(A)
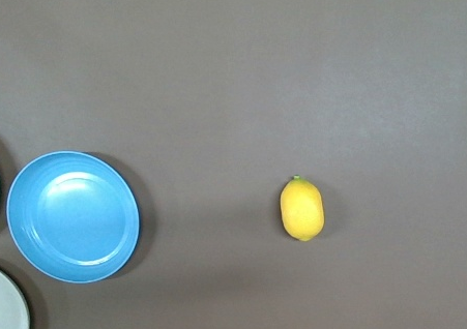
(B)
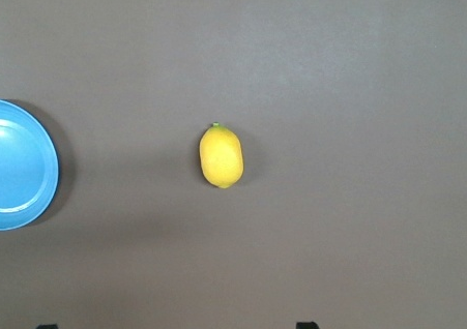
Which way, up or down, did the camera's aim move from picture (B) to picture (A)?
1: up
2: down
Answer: 1
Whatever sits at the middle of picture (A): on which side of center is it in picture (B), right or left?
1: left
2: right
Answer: 1
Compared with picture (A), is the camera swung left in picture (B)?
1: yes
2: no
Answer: 2
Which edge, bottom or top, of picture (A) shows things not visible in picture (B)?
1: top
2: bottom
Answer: 1
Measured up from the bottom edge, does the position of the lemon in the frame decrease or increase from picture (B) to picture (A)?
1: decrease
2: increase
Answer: 1
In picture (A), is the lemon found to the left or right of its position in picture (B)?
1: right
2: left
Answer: 1
